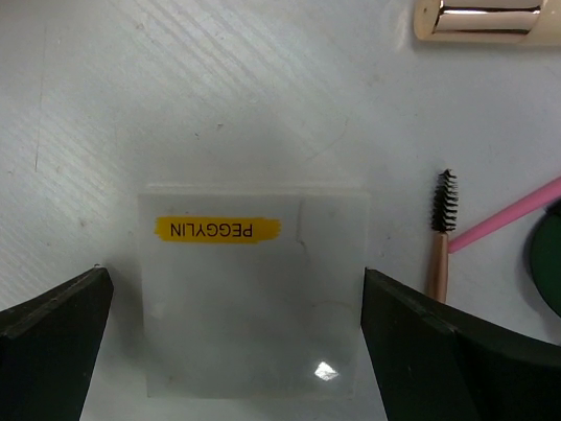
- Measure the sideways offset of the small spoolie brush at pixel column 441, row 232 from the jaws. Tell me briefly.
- About 73 mm to the right, I think.
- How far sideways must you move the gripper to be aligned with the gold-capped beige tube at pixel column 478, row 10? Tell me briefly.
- About 71 mm to the right.
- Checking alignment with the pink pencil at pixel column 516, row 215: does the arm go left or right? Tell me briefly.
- right
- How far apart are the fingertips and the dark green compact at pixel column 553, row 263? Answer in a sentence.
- The gap is 110 mm.
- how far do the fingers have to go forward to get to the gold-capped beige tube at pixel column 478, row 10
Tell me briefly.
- 40 mm more.
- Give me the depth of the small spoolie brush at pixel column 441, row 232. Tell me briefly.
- 142 mm, roughly.
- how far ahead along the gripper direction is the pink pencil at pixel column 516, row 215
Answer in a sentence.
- I'd say 12 mm.
